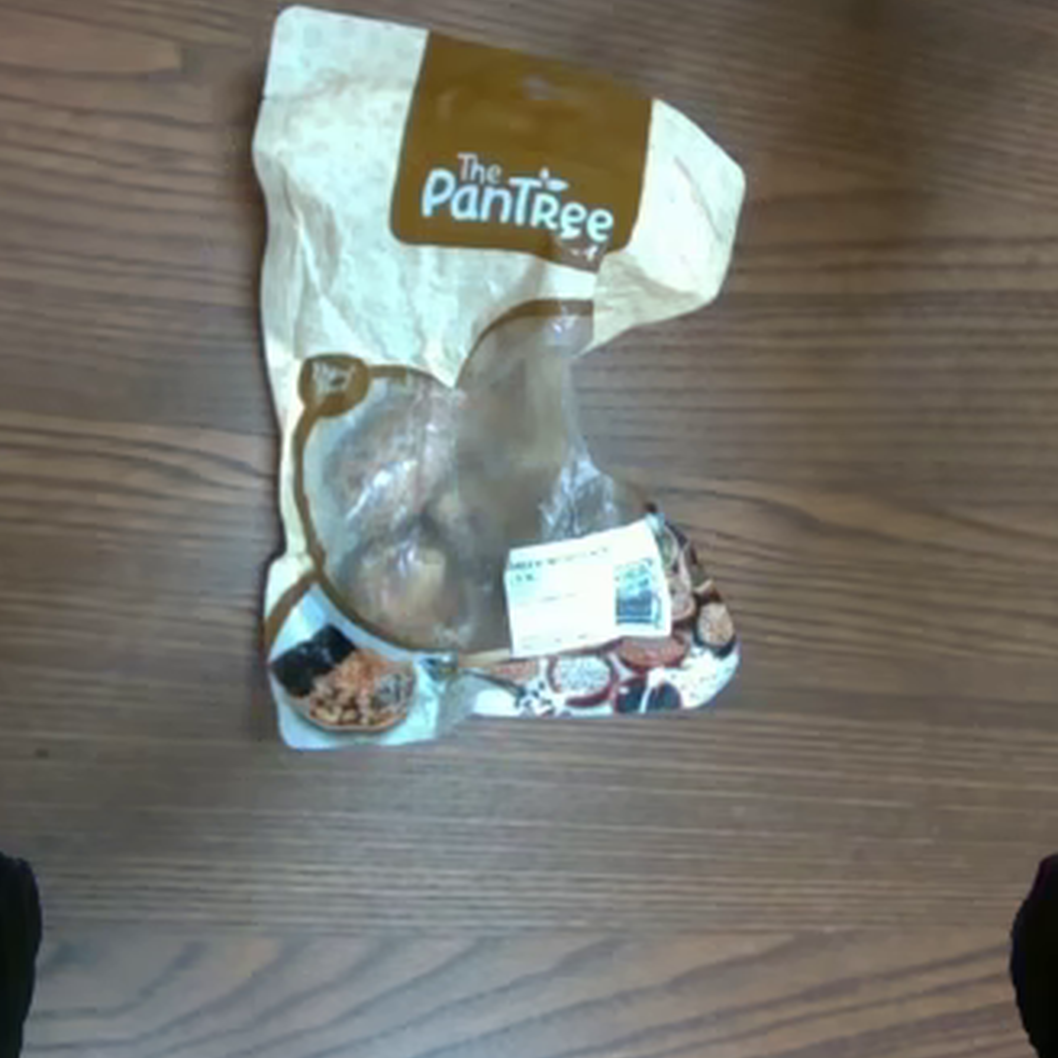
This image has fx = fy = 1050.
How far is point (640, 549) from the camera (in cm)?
30.8
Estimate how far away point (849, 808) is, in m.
0.388
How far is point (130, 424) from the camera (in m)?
0.327
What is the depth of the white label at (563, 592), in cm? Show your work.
Actual size ≈ 4.6 cm
Edges: (509, 601), (662, 577)
Apparent size = √((662 - 509)² + (601 - 577)²) = 155 px
Distance = focal length · actual size / apparent size = 1050 · 4.6 / 155 = 31.2 cm
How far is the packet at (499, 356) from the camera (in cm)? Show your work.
Actual size ≈ 19.5 cm
Edges: (499, 49), (499, 714)
Apparent size = 714 - 49 = 665 px
Distance = focal length · actual size / apparent size = 1050 · 19.5 / 665 = 30.8 cm
